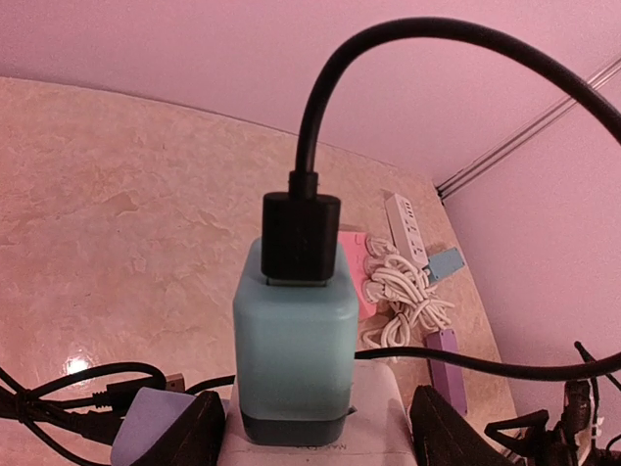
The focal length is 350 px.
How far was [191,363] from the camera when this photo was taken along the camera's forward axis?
0.327 metres

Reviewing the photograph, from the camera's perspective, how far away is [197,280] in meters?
0.378

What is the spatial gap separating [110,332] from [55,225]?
5.09 inches

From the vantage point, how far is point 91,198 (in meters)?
0.340

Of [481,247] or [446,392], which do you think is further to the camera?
[481,247]

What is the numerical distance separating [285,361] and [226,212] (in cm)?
40.0

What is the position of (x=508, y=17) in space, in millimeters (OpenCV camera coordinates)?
(342, -374, 448)

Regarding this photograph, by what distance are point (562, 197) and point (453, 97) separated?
384mm

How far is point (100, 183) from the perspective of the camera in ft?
1.160

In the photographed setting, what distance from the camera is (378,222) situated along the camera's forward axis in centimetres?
65.1

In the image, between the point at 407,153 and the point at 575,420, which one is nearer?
the point at 575,420

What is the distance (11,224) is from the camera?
265 millimetres

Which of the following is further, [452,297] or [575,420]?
[452,297]

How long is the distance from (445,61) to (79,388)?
2.282ft

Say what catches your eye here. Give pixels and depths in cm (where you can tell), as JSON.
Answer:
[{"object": "black cable connector", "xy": [301, 236]}, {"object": "teal adapter", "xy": [295, 343], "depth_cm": 6.6}, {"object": "white socket", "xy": [389, 429], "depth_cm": 8.2}]

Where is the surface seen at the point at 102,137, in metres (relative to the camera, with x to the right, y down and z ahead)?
(-0.268, -0.123, 0.380)

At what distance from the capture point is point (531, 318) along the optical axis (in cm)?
72.3

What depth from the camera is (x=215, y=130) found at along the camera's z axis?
510mm
